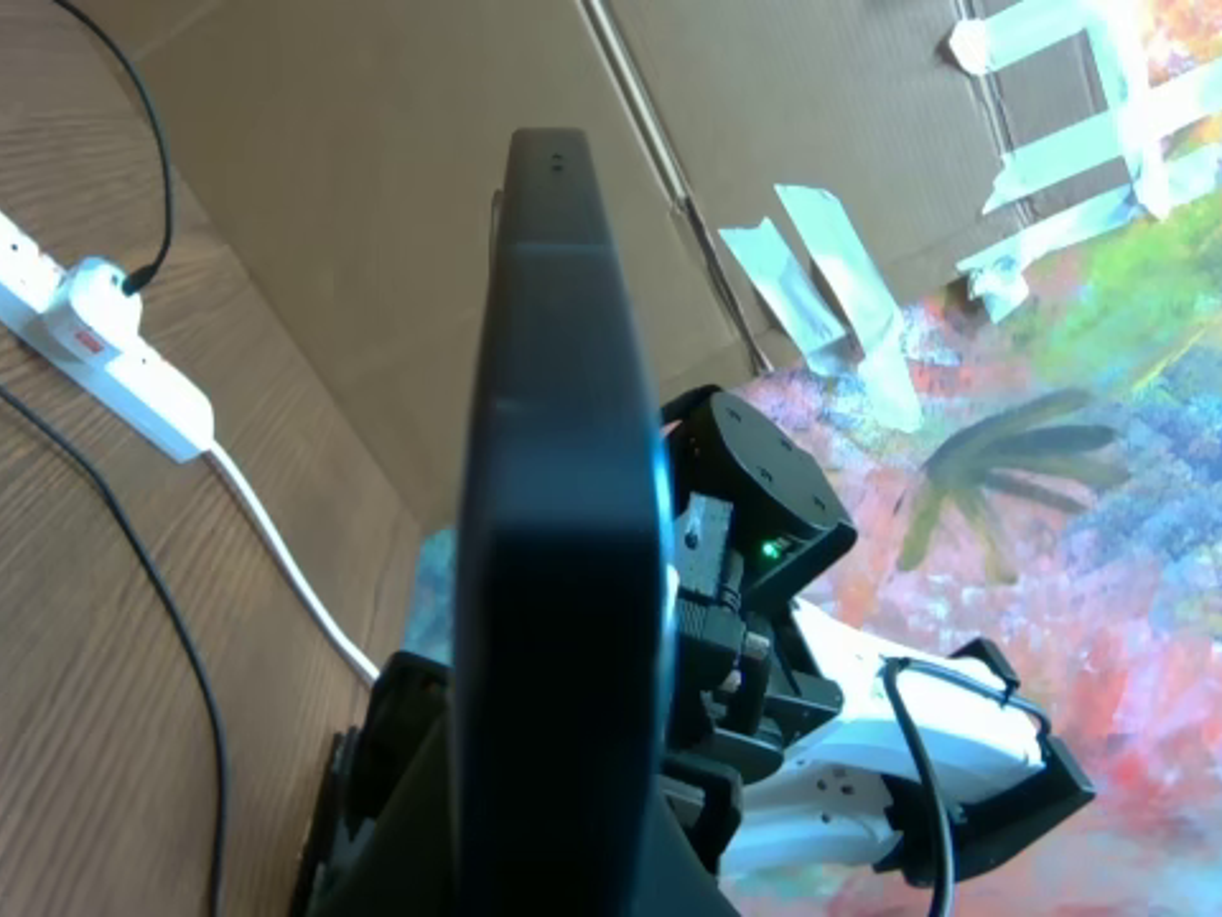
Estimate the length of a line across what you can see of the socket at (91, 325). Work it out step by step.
Physical span ≈ 6.2 cm
Opposite edges: (59, 366), (119, 290)
Span in the image = √((119 - 59)² + (366 - 290)²) = 97 px
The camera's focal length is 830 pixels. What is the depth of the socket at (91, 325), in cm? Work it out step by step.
Distance from the camera = focal length · physical span / span in the image = 830 · 6.2 / 97 = 53.1 cm
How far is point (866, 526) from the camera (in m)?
1.036
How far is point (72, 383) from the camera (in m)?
0.535
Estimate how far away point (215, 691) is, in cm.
52.5
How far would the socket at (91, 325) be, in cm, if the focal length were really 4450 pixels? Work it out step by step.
Distance from the camera = focal length · physical span / span in the image = 4450 · 6.2 / 97 = 284.4 cm
